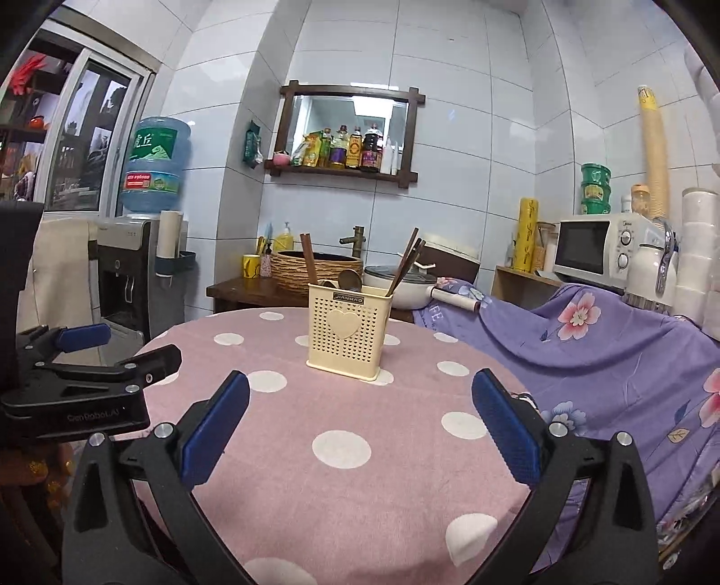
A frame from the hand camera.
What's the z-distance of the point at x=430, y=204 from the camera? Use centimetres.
Depth: 131.5 centimetres.

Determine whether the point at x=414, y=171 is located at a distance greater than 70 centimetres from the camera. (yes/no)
Yes

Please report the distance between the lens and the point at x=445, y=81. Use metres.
Depth: 1.169 metres.

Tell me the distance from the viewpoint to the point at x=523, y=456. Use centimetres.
6.3 centimetres, roughly.

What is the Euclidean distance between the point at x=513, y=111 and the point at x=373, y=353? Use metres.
About 1.603 metres apart.

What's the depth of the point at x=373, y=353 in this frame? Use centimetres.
Roughly 46.0 centimetres.

